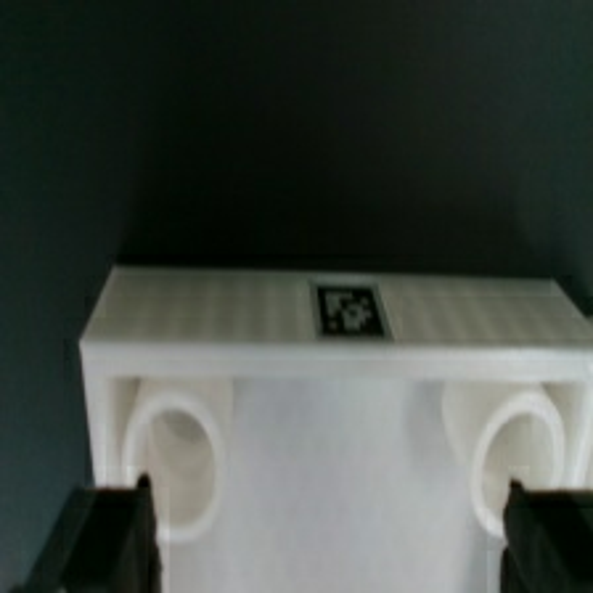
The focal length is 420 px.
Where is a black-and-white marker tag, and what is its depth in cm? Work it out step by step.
Position in the image: (350, 308)
Edge pixels: (316, 311), (382, 311)
Size in the image = 382 - 316 = 66 px
Real size ≈ 2.2 cm
Depth = focal length · real size / size in the image = 420 · 2.2 / 66 = 14.0 cm
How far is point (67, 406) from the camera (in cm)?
15.8
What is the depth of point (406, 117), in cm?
14.1
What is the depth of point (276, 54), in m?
0.13
